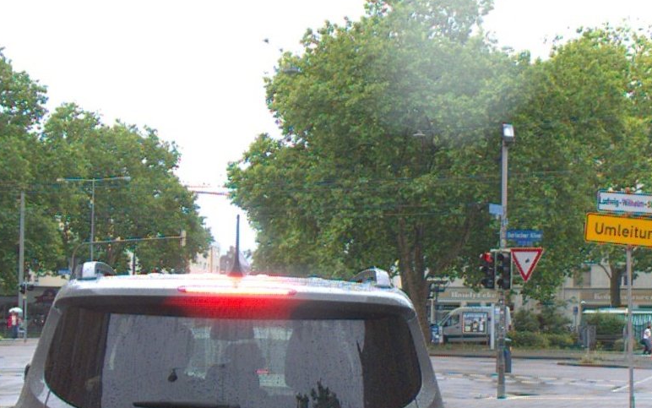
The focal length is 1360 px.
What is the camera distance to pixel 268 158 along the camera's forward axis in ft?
255

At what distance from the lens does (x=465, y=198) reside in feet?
243

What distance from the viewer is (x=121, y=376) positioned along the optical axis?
4.40 metres

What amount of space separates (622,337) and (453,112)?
15.9 metres

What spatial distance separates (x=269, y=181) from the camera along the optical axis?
245ft

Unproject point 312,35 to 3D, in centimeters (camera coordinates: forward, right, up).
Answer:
(7893, -82, 917)

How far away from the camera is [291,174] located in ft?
243

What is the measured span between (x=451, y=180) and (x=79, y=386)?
2653 inches

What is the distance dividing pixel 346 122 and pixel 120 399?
221ft

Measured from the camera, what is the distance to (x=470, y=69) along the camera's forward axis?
73655 mm

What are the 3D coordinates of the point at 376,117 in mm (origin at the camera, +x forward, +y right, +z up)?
(71174, 2608, 4217)

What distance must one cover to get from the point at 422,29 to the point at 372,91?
5.85 m

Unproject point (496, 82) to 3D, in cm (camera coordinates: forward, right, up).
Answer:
(7273, 899, 610)

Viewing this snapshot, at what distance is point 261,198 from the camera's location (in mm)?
74348

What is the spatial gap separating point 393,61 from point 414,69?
1.22m

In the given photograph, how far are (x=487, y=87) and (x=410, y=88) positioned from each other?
167 inches

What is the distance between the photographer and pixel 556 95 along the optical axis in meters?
72.3

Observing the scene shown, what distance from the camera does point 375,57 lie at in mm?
73541
